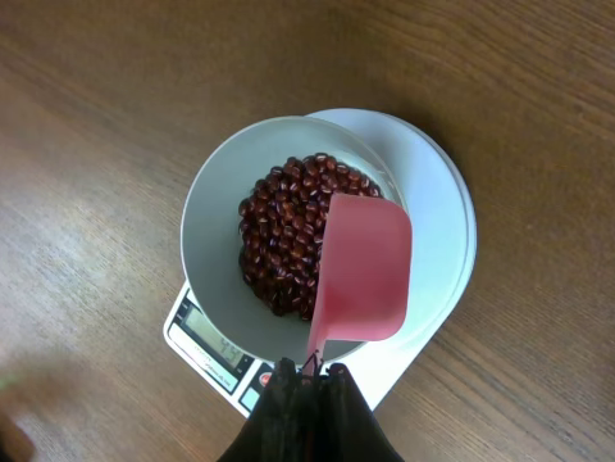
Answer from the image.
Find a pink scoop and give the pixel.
x=364, y=267

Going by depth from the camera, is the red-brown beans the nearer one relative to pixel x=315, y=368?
No.

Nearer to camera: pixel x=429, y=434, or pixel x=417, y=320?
pixel x=417, y=320

